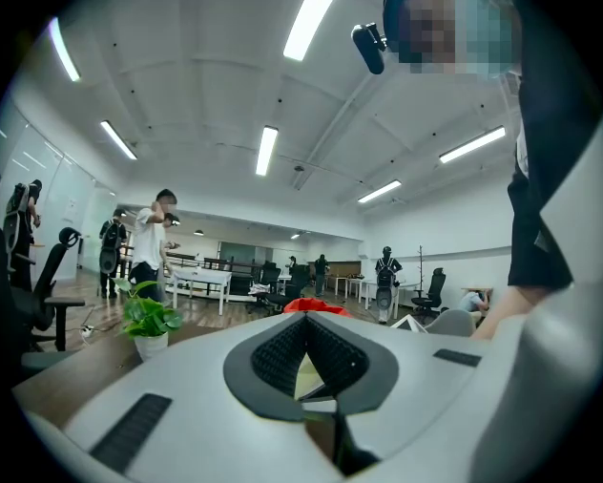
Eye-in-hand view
Q: Tell me if pixel 218,127 is beyond 1 meter from the camera.
(A) No (B) Yes
A: (B) Yes
Q: Range to pixel 258,219?
(A) 1.86 meters (B) 3.71 meters (C) 0.94 meters (D) 0.47 meters
A: (B) 3.71 meters
Q: Kindly provide the distance between pixel 183,252 and pixel 303,124.
(A) 5.86 meters (B) 2.67 meters
A: (A) 5.86 meters
Q: How far does pixel 218,127 sit from pixel 332,178?
(A) 5.70 meters (B) 0.78 meters (C) 2.94 meters (D) 1.51 meters
A: (C) 2.94 meters
Q: Check whether the distance from the camera to pixel 303,124 is below 1.3 meters.
(A) No (B) Yes
A: (A) No
Q: Pixel 309,260 is less than 3 meters from camera, true?
(A) Yes (B) No
A: (B) No
Q: Pixel 252,302 and pixel 183,252: which of them is farther from the lens?
(A) pixel 252,302 (B) pixel 183,252
A: (B) pixel 183,252
